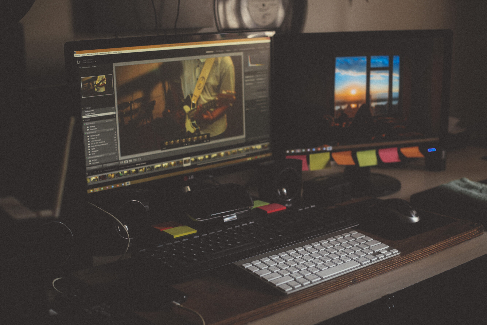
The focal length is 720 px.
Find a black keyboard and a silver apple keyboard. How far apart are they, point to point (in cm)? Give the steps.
Black keyboard: pixel (241, 238), depth ≈ 130.3 cm
Silver apple keyboard: pixel (315, 259), depth ≈ 124.8 cm
Offset across the image ≈ 13.2 cm
Depth offset = 130.3 − 124.8 = 5.5 cm
Straight-line distance = √(offset across the image² + depth offset²) = √(13.2² + 5.5²) = 14.3 cm
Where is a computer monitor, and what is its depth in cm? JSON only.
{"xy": [168, 106], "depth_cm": 144.7}
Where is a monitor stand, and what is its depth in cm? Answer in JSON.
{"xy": [370, 182], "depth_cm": 176.2}
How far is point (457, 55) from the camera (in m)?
2.291
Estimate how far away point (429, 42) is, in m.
1.699
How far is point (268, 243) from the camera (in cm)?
129.2
